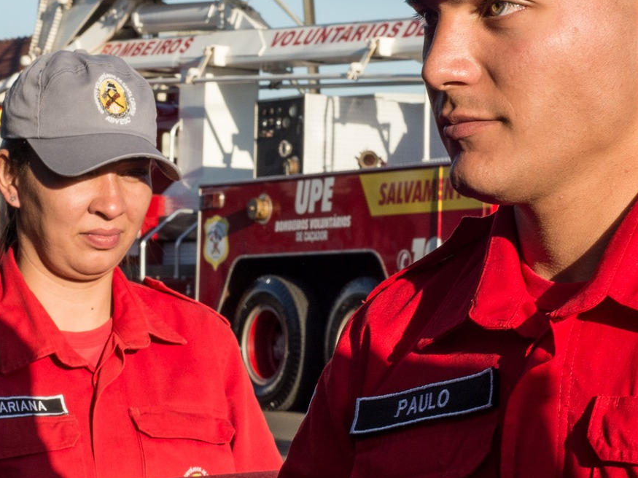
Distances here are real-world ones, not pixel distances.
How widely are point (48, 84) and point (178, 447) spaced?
0.94 meters

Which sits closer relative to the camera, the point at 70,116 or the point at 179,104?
the point at 70,116

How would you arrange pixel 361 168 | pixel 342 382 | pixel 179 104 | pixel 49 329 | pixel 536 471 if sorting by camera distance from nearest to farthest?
1. pixel 536 471
2. pixel 342 382
3. pixel 49 329
4. pixel 361 168
5. pixel 179 104

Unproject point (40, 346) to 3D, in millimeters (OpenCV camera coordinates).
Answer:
(-641, 247, 3142)

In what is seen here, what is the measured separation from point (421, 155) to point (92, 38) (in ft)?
15.9

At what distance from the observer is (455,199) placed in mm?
10263

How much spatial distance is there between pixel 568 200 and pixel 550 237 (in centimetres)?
6

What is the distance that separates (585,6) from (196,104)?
11630 millimetres

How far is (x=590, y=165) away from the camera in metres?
1.84

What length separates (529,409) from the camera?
5.51ft

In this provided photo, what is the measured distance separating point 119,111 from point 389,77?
30.0 feet

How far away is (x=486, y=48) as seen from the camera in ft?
5.98

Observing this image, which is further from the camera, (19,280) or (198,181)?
(198,181)

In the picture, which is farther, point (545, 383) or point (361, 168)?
point (361, 168)

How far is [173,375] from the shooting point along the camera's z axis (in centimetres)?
328

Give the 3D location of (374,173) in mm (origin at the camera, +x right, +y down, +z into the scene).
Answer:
(446, -527, 10933)

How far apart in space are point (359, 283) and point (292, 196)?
3.68 ft

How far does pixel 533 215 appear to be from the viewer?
1.91 m

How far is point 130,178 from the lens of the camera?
3.47 meters

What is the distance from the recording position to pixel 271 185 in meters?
12.0

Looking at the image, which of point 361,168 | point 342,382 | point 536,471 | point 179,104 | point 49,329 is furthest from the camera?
point 179,104

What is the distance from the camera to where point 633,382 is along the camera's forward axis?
161 centimetres

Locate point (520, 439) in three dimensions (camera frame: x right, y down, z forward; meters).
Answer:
(0.25, 0.24, 1.67)
